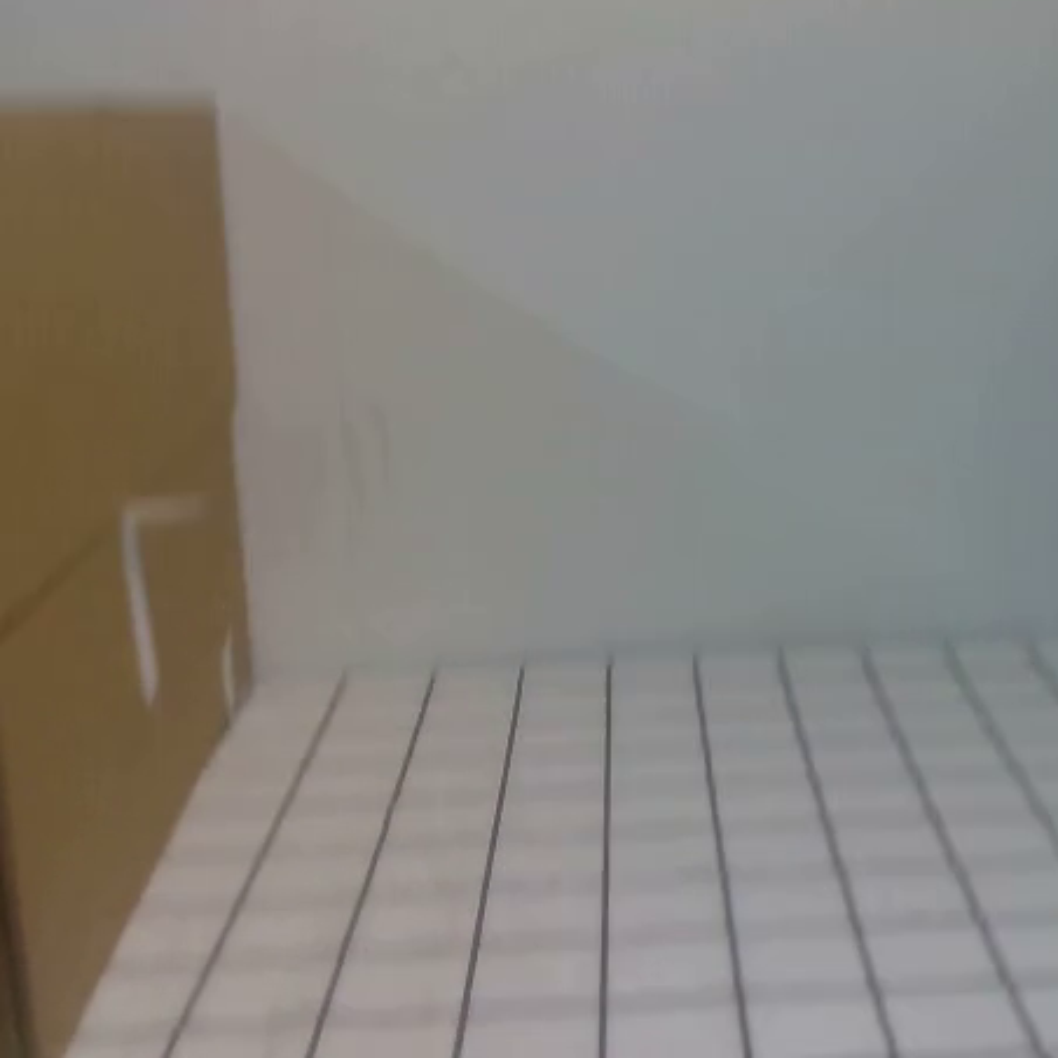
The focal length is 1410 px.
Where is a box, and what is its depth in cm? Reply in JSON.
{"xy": [101, 516], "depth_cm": 54.3}
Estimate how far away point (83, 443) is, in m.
0.52
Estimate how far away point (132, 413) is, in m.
0.58
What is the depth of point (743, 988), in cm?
49.5
